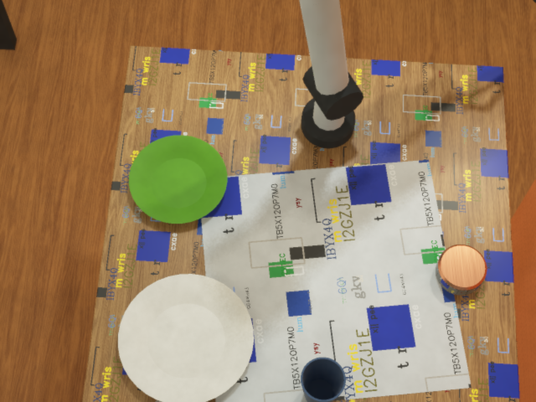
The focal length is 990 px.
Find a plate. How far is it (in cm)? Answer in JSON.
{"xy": [185, 338], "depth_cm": 167.6}
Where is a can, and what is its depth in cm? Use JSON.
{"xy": [461, 270], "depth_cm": 170.3}
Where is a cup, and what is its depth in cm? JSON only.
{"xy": [322, 379], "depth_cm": 165.0}
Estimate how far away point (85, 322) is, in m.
2.635
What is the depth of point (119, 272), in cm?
172.8
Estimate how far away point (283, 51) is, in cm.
300.1
